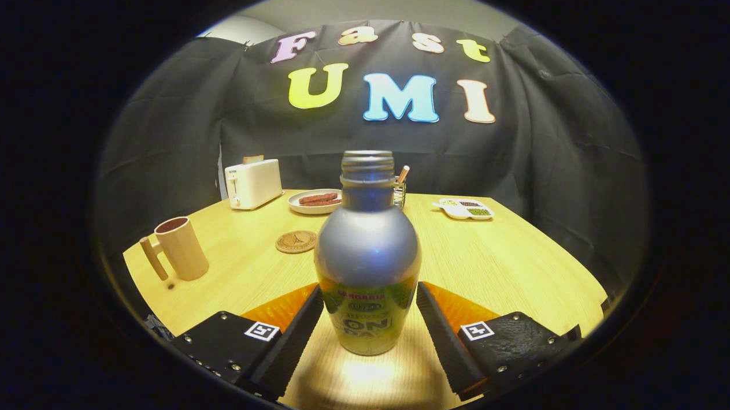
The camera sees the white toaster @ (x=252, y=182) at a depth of 54.1 cm.
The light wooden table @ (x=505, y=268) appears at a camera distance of 23.5 cm.
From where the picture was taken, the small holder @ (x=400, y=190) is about 48.5 cm away.
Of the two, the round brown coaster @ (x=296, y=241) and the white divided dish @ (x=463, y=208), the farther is the white divided dish.
